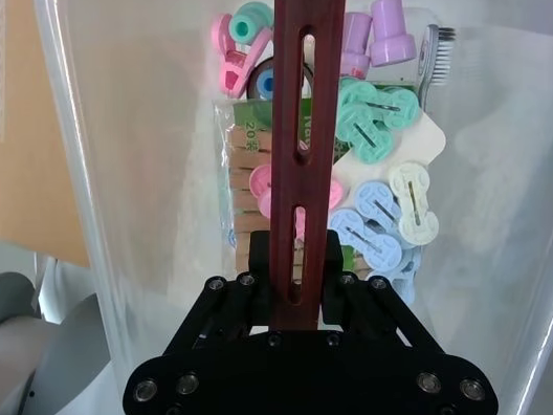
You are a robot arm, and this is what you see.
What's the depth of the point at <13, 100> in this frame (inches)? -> 17.6 inches.
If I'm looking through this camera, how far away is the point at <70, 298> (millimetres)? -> 675 millimetres.
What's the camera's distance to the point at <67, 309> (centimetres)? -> 67.6 centimetres.
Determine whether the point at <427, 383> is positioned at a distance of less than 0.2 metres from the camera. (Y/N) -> Y.
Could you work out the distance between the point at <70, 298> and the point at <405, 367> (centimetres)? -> 68.4 centimetres.
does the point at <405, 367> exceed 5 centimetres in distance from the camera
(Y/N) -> Y.
